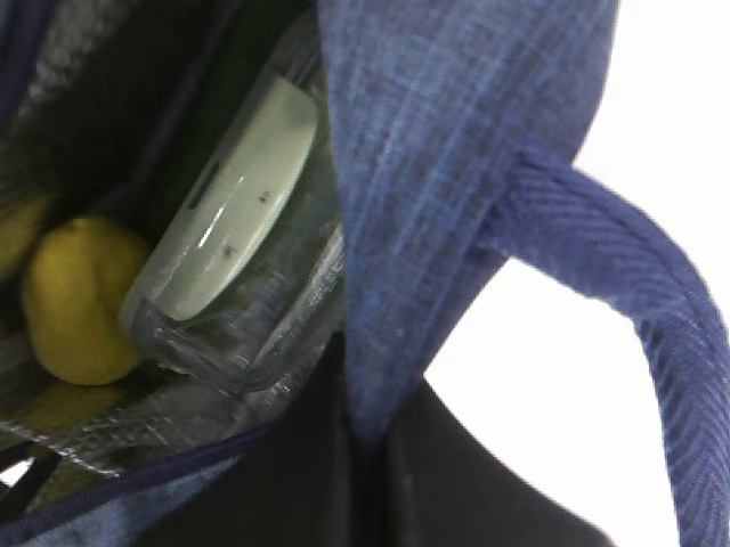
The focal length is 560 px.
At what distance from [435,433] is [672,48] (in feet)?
1.00

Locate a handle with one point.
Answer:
(616, 245)

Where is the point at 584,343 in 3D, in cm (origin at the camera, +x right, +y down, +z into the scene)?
(12.5, 5.2, 32.3)

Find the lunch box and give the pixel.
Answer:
(235, 228)

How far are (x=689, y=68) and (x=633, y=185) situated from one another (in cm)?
6.8

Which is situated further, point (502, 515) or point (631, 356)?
point (631, 356)

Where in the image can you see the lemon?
(81, 300)

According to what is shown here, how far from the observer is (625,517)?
1.099ft

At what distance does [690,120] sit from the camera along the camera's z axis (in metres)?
0.31

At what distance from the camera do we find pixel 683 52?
305mm

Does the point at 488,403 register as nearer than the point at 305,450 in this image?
No

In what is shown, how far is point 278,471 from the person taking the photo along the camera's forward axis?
0.07 m

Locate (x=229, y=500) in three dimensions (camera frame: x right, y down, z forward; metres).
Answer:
(-0.015, 0.028, 0.063)

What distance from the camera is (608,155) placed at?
0.31 m

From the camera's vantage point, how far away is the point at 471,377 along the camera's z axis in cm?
32.4

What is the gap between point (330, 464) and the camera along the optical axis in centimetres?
7.2

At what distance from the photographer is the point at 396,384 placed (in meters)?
0.09

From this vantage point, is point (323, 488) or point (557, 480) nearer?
point (323, 488)

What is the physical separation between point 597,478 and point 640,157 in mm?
187
